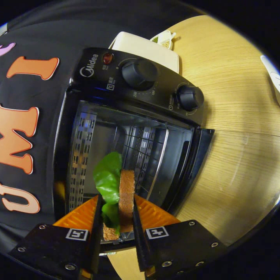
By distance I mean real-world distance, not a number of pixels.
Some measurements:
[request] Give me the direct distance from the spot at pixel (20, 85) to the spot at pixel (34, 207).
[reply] ~30.5 in
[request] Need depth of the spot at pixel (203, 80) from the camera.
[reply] ~7.8 in
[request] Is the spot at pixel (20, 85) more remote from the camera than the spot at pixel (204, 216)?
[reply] Yep
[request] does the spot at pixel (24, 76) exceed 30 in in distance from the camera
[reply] Nope
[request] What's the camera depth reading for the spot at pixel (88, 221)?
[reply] ~2.9 in
